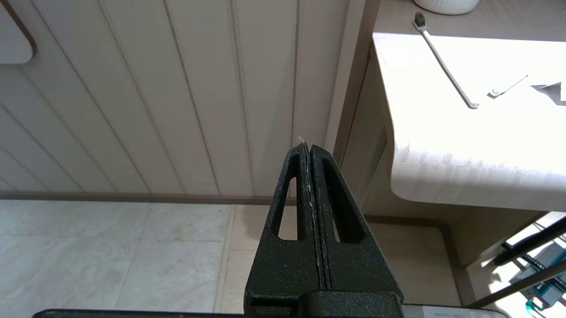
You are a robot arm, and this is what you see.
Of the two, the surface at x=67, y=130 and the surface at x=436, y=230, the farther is the surface at x=436, y=230.
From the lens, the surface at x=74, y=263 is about 93.4 cm away.
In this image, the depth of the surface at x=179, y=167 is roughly 92.0 cm.
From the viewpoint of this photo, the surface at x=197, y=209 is 104.1 cm away.
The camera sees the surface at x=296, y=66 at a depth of 60.9 cm.
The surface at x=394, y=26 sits 42.1 cm from the camera.
